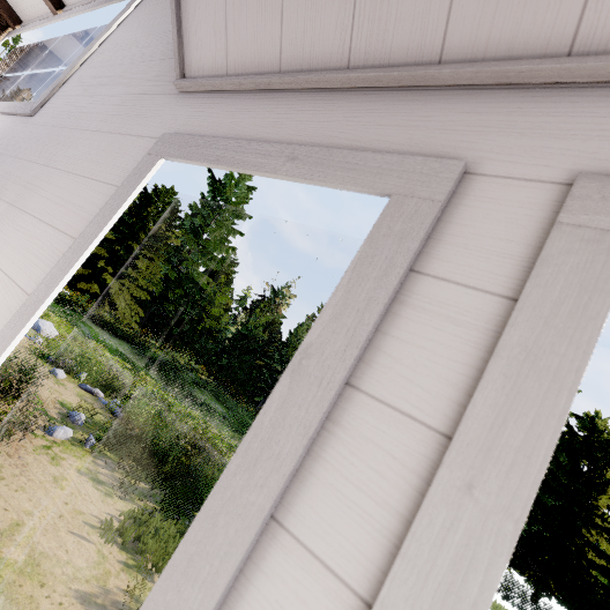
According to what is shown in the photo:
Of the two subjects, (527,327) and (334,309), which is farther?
(334,309)

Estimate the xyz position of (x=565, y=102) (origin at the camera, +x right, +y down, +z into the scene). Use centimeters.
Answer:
(46, -36, 68)

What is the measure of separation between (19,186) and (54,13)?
278cm

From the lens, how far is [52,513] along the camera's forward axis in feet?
16.7

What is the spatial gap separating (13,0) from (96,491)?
6.93m

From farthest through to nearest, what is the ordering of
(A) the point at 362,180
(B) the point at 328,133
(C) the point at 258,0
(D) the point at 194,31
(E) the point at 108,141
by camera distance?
(E) the point at 108,141
(D) the point at 194,31
(C) the point at 258,0
(B) the point at 328,133
(A) the point at 362,180

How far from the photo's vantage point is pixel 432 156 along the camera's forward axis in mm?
734

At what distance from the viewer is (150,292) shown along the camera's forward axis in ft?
165

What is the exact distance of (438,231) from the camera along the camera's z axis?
0.65m

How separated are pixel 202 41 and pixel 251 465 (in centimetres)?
134

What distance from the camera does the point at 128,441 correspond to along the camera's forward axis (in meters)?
9.07

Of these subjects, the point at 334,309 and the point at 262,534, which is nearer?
the point at 262,534

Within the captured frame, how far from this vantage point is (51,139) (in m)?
1.69

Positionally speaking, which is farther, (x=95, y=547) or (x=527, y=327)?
(x=95, y=547)

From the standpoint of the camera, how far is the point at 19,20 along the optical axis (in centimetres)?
377

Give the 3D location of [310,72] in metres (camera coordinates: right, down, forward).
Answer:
(0.01, -0.62, 0.99)

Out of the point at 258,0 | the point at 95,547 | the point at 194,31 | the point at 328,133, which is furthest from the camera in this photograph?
the point at 95,547

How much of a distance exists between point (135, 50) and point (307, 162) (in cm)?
161

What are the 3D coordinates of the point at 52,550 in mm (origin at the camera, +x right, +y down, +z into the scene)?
(-3158, 3064, 4480)

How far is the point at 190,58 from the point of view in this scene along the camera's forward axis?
4.21ft

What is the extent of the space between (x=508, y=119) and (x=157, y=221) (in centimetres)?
4293

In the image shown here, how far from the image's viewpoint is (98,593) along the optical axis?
170 inches

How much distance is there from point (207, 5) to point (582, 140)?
1.16 meters
